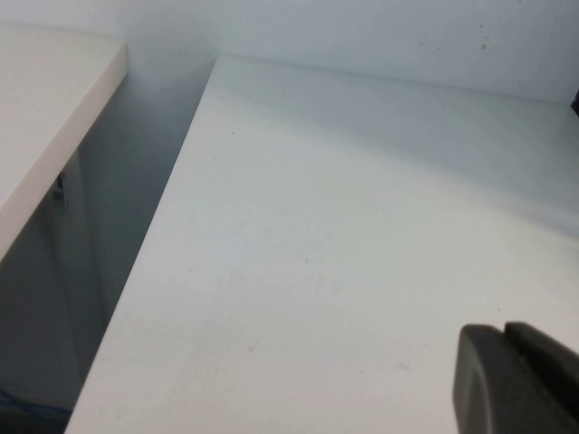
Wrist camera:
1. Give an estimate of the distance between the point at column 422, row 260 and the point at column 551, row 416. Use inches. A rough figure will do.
Somewhere around 12 inches.
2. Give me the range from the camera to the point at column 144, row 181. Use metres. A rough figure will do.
Maybe 0.69 metres.
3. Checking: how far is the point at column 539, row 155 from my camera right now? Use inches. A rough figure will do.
It's roughly 20 inches from the lens.
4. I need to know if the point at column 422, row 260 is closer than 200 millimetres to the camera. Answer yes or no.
no
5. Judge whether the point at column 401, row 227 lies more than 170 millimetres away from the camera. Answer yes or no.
yes
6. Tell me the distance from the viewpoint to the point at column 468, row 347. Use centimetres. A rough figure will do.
10 centimetres.
